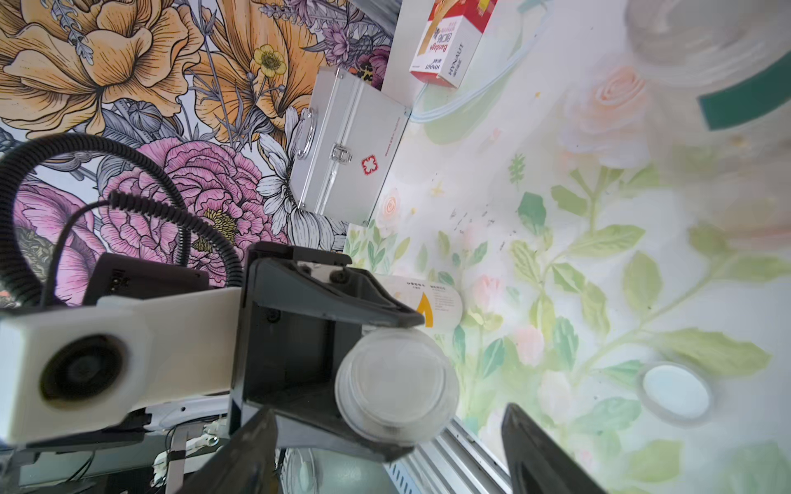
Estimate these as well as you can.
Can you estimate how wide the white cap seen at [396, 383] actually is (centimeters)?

4.4 centimeters.

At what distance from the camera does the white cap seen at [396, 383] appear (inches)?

3.9 inches.

